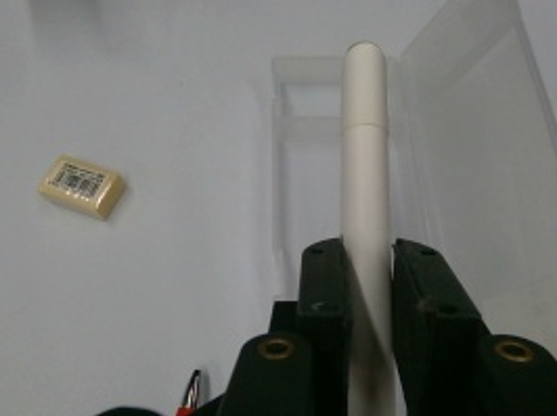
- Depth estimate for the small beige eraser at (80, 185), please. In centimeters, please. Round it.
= 22
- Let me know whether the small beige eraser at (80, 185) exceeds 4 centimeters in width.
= nope
